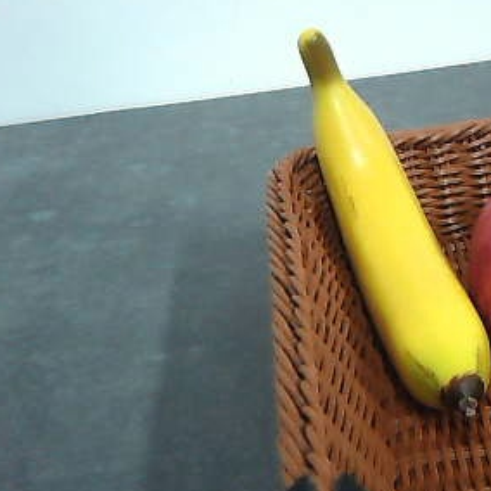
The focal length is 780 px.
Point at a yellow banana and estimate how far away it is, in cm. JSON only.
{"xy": [419, 301], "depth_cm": 29.3}
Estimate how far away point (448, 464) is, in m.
0.28
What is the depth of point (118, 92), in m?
0.70
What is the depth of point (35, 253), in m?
0.48
